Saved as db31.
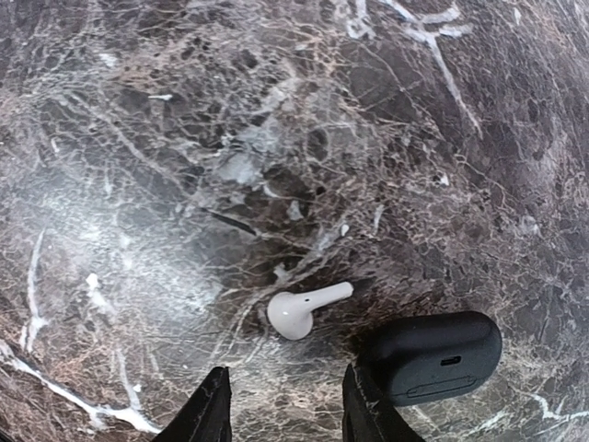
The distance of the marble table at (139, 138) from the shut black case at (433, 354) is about 5.3in.
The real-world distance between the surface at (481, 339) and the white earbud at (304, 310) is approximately 2.9in.
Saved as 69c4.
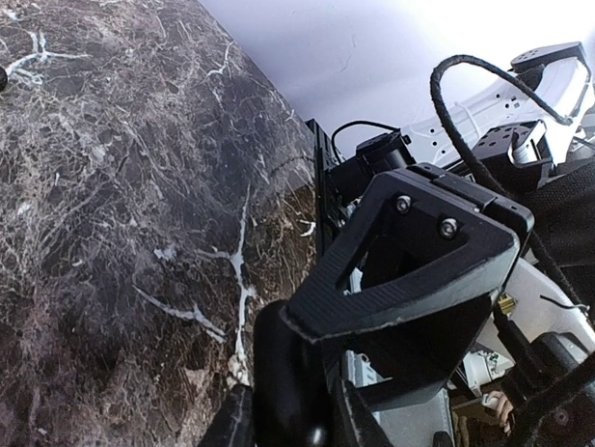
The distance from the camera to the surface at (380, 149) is 17.9in.
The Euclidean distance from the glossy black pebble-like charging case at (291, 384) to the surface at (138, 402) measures 4.0in.
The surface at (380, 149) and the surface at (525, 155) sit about 10.3in from each other.
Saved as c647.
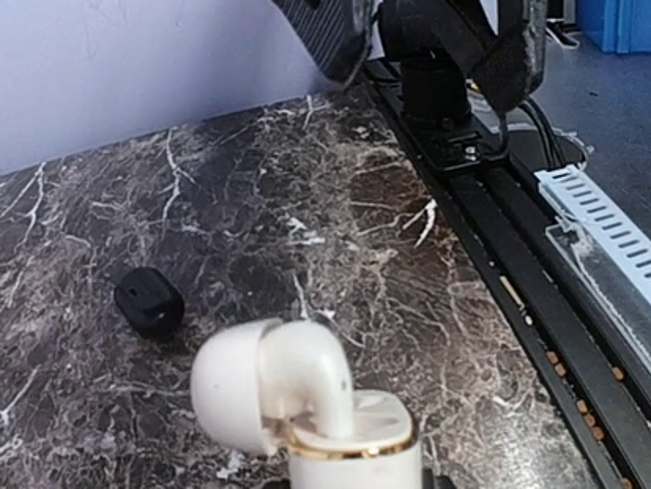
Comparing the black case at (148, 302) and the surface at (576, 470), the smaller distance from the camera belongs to the surface at (576, 470).
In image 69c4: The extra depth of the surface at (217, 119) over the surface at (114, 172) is 5.8in.
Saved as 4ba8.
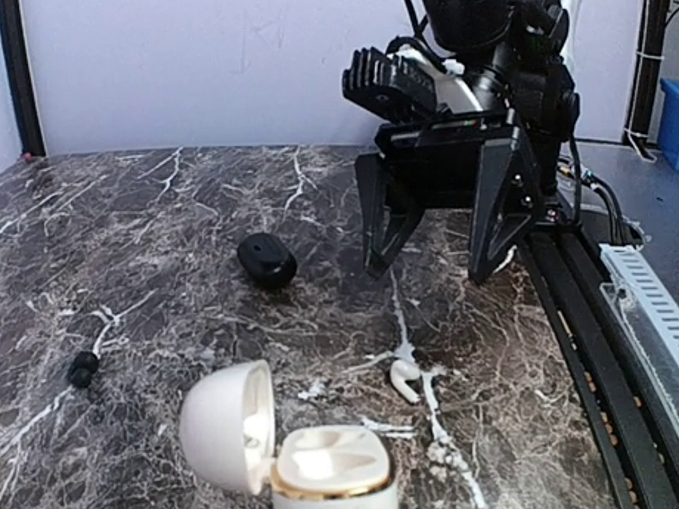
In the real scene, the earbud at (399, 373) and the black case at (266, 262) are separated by 5.6in, point to point.
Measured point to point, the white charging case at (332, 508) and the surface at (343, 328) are 11.2in apart.
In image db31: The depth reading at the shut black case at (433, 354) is 4.0in.
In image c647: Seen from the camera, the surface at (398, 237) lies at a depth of 15.4in.
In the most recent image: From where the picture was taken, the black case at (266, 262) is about 15.4in away.
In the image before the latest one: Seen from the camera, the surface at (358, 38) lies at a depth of 3.6in.
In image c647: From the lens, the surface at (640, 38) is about 22.7in away.
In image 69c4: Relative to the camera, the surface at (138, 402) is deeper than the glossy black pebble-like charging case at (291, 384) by 1.9in.
